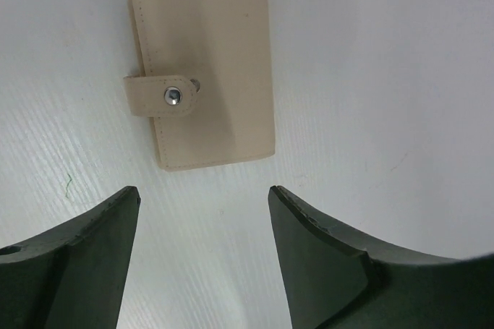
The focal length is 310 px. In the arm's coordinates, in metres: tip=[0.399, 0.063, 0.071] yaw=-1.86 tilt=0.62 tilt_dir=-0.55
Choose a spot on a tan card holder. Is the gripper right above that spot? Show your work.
Tan card holder: at (217, 129)
Where the gripper would land: (187, 158)
Error right in the image ≈ 0.018 m
Error up in the image ≈ 0.019 m
Image right, in the arm's axes = (cos(yaw), sin(yaw)) = (cos(-1.86), sin(-1.86)) = (-0.285, -0.958)
Image up, in the arm's axes = (-sin(yaw), cos(yaw)) = (0.958, -0.285)
Move = error right * image right + error up * image up = 0.018 * (-0.285, -0.958) + 0.019 * (0.958, -0.285) = (0.013, -0.023) m
Goal = tip + move = (0.399, 0.063) + (0.013, -0.023) = (0.412, 0.040) m
Length of the move = sqrt(0.013^2 + (-0.023)^2) = 0.026 m
Lined up (within 0.02 m)? 0.026 >= 0.02, so no
